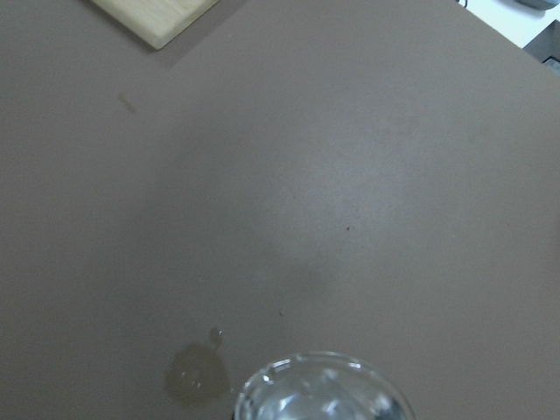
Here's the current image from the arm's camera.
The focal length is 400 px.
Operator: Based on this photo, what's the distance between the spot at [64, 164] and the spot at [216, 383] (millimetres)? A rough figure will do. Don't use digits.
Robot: two hundred three millimetres
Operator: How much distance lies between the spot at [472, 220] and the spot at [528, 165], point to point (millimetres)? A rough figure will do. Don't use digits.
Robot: one hundred eight millimetres
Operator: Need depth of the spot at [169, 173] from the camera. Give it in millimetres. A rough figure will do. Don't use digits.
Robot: three hundred thirty-four millimetres
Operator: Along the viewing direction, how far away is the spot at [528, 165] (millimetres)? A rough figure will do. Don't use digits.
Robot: four hundred thirty-five millimetres
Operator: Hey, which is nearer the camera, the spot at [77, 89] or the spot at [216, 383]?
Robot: the spot at [216, 383]
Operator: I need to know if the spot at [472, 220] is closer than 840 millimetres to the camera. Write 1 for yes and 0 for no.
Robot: 1
